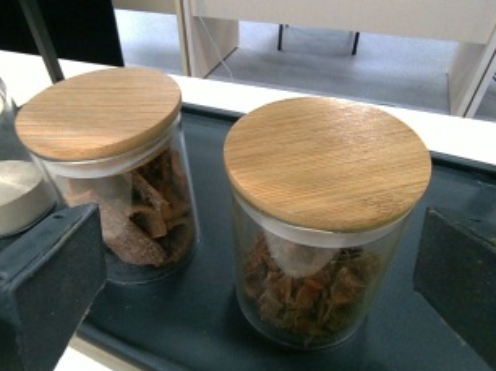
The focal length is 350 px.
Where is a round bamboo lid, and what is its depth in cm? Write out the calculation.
Position in the image: (329, 161)
Endpoints: (224, 147), (427, 181)
Apparent span = √((427 - 224)² + (181 - 147)²) = 206 px
True span ≈ 6.4 cm
Depth = focal length × true span / apparent span = 350 × 6.4 / 206 = 10.9 cm
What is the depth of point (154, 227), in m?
0.162
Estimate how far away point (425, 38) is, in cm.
128.1
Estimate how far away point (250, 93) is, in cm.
35.5
